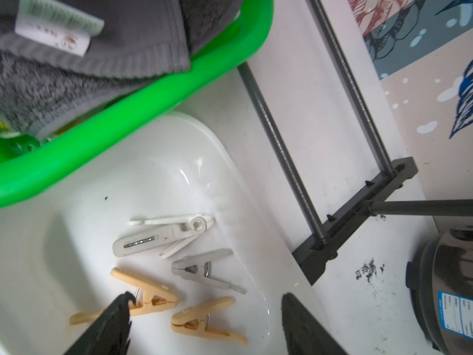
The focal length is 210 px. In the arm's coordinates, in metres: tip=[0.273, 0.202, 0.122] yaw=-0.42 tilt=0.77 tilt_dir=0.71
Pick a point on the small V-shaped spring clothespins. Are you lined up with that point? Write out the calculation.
Small V-shaped spring clothespins: at (148, 241)
Going straight down, the gripper lands at: (162, 268)
Error right in the image: about -0.016 m
Error up in the image: about 0.024 m
Image right, in the arm's axes = (cos(yaw), sin(yaw)) = (cos(-0.42), sin(-0.42)) = (0.913, -0.408)
Image up, in the arm's axes = (-sin(yaw), cos(yaw)) = (0.408, 0.913)
Move = error right * image right + error up * image up = -0.016 * (0.913, -0.408) + 0.024 * (0.408, 0.913) = (-0.005, 0.028) m
Goal = tip + move = (0.273, 0.202) + (-0.005, 0.028) = (0.268, 0.230) m
Length of the move = sqrt((-0.005)^2 + 0.028^2) = 0.028 m
Lined up (within 0.02 m)? 0.028 >= 0.02, so no
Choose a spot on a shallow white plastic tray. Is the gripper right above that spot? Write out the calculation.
Shallow white plastic tray: at (16, 259)
Going straight down, the gripper lands at: (162, 268)
Error right in the image: about -0.099 m
Error up in the image: about 0.014 m
Image right, in the arm's axes = (cos(yaw), sin(yaw)) = (cos(-0.42), sin(-0.42)) = (0.913, -0.408)
Image up, in the arm's axes = (-sin(yaw), cos(yaw)) = (0.408, 0.913)
Move = error right * image right + error up * image up = -0.099 * (0.913, -0.408) + 0.014 * (0.408, 0.913) = (-0.085, 0.053) m
Goal = tip + move = (0.273, 0.202) + (-0.085, 0.053) = (0.188, 0.255) m
Length of the move = sqrt((-0.085)^2 + 0.053^2) = 0.100 m
Lined up (within 0.02 m)? 0.100 >= 0.02, so no
